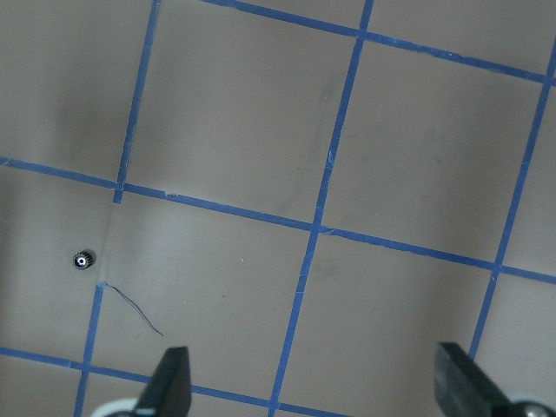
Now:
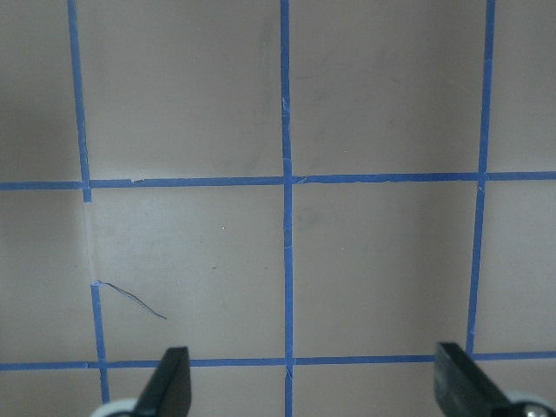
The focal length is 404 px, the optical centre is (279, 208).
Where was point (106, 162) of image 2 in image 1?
[145, 170]
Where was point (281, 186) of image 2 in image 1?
[308, 232]
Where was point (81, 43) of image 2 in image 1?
[152, 53]
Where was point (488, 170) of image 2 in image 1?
[504, 263]
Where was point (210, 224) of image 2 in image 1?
[230, 253]
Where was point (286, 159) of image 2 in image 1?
[318, 208]
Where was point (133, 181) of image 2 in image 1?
[166, 193]
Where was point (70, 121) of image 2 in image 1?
[121, 122]
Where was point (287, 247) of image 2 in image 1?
[298, 292]
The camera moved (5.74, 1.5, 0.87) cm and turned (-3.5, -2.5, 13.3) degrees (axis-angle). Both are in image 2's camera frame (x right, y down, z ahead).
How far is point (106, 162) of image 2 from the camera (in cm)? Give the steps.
Same point in image 1: (145, 170)
Lens distortion: small
With the camera's turn undone = (145, 170) rotated by (3.5, 2.5, -13.3) degrees = (156, 176)
Disparity in x = 156 - 106 = 50 px
Pixels from centre = 156 - 279 = -123 px
Depth = (focal length * move right - pixels from centre * move ahead) / disparity = (404 * 5.74 - (-123) * 0.87) / 50 = (2318.96 - (-107.01)) / 50 = 2425.97 / 50 = 48.5 cm
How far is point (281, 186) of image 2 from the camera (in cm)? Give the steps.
Same point in image 1: (308, 232)
Lens distortion: small
With the camera's turn undone = (308, 232) rotated by (3.5, 2.5, -13.3) degrees = (327, 198)
Disparity in x = 327 - 281 = 46 px
Pixels from centre = 327 - 279 = 48 px
Depth = (focal length * move right - pixels from centre * move ahead) / disparity = (404 * 5.74 - 48 * 0.87) / 46 = (2318.96 - 41.76) / 46 = 2277.2 / 46 = 49.5 cm
